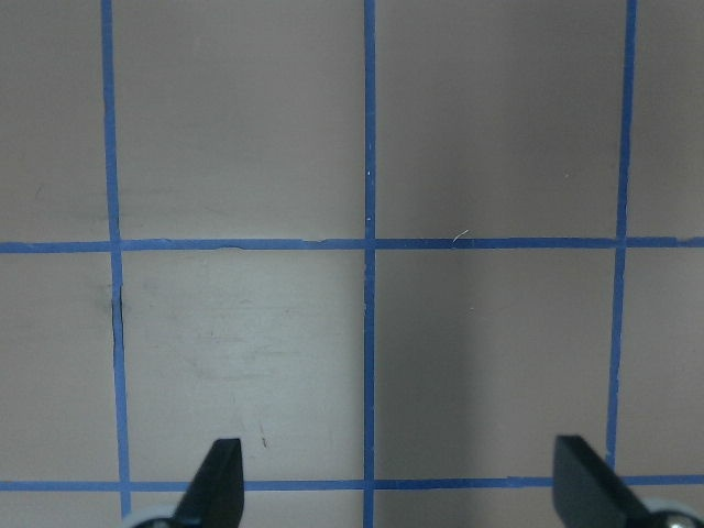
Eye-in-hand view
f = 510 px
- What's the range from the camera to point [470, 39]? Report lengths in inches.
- 18.5 in
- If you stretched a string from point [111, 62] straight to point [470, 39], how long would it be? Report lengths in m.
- 0.331 m
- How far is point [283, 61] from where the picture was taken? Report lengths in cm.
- 47.0 cm
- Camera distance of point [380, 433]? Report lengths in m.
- 0.501 m
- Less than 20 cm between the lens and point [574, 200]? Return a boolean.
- false
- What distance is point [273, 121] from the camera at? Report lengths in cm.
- 47.4 cm
